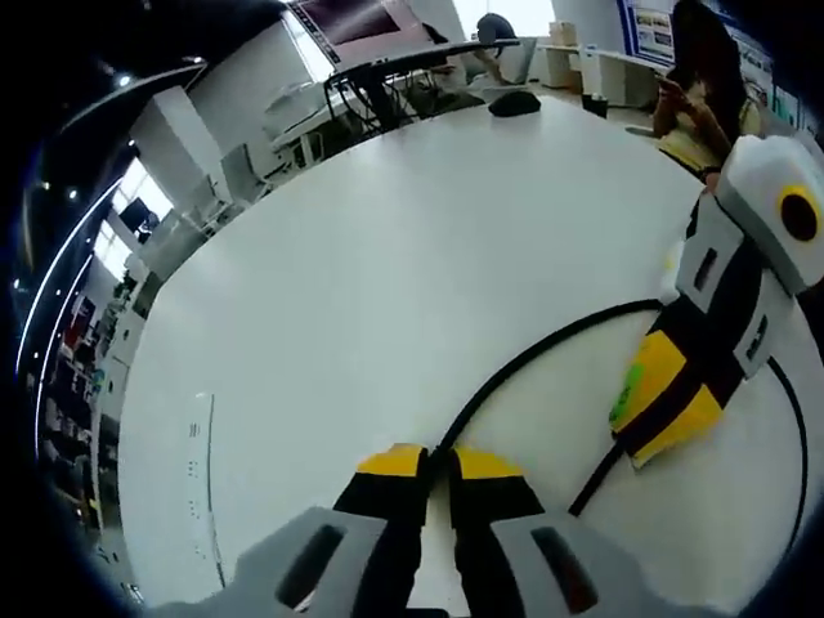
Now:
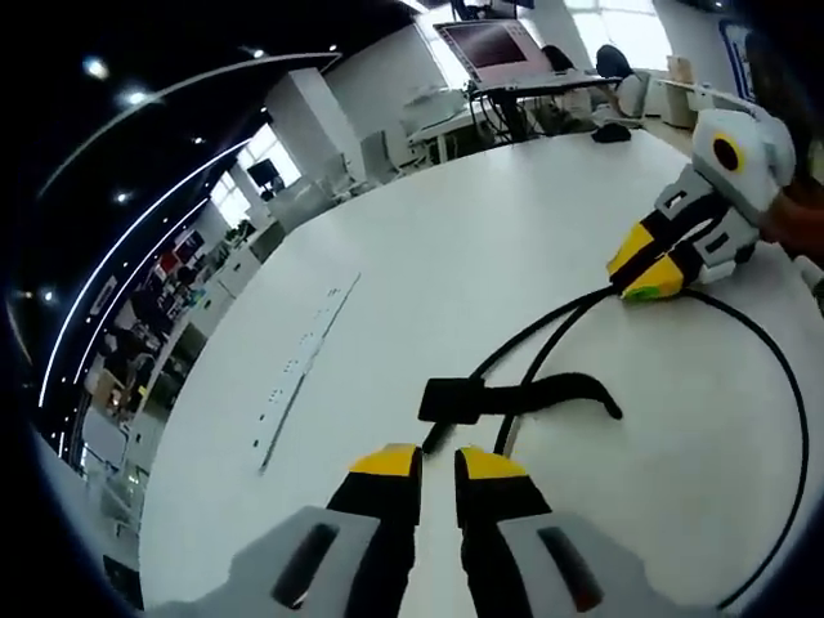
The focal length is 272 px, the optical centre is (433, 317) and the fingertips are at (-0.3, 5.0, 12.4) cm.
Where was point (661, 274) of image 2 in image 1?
[693, 416]
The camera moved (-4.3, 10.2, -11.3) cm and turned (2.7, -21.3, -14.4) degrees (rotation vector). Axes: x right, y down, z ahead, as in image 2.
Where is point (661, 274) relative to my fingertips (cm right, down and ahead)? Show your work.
In image 1: (693, 416)
Lens distortion: too large to triangulate
Depth by eye ≈ 13.6 cm
Right of the camera ≈ 15.6 cm
Down from the camera ≈ -2.9 cm
Offset = (right, down, depth) - fingertips = (15.6, -2.9, 13.6) - (-0.3, 5.0, 12.4) = (15.9, -7.9, 1.2) cm
Between the fingers? no
